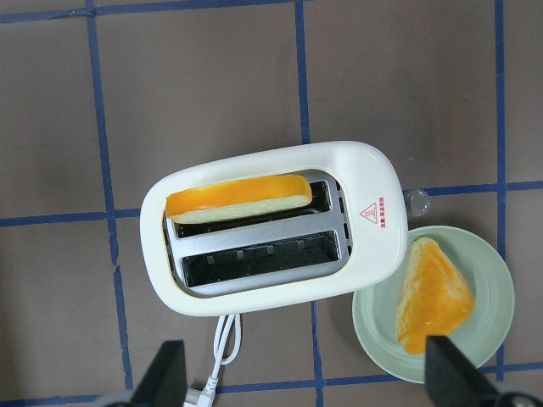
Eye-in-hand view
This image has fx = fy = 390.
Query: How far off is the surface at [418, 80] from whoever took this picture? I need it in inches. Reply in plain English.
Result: The camera is 19 inches from the surface at [418, 80].
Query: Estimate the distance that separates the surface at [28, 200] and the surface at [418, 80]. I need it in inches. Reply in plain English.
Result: They're about 20 inches apart.
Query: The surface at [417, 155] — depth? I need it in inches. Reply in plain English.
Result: 19 inches.
